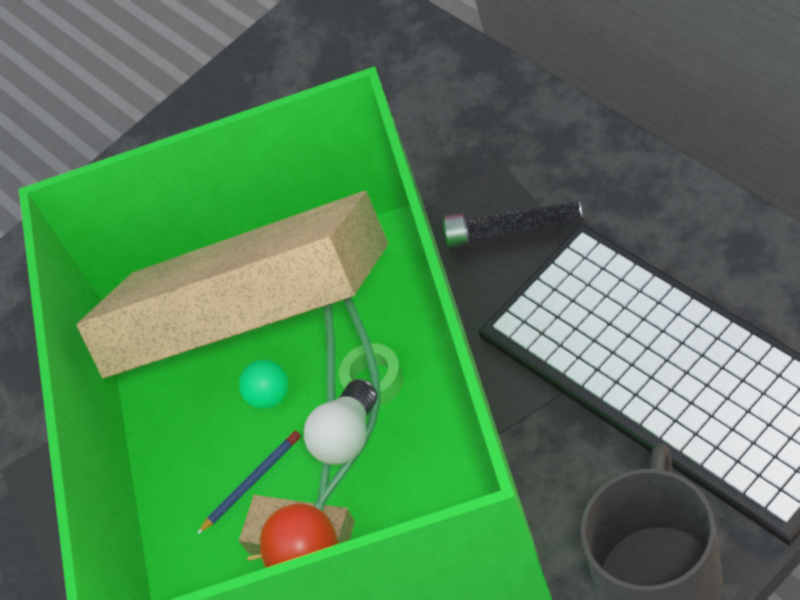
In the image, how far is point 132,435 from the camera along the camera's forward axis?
1.291 meters

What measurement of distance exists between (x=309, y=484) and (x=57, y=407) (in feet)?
0.703

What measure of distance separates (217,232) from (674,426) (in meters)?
0.425

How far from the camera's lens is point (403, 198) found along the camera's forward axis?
4.437 feet

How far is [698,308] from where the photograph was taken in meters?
1.217

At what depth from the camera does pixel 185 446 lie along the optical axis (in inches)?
50.10

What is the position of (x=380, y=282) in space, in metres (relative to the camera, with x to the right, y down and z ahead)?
(-0.017, -0.015, 1.320)

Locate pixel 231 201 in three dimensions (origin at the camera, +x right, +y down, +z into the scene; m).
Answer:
(-0.141, -0.082, 1.304)

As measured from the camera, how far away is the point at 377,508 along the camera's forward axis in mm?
1201

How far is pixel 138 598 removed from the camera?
1167 mm

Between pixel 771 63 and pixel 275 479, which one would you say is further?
pixel 771 63

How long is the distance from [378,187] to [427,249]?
0.227 m

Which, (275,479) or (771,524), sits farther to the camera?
(275,479)

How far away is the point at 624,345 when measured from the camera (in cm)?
121.4

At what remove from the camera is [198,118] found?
1480mm

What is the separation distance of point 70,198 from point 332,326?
0.240 metres

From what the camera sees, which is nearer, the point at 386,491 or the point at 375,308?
the point at 386,491
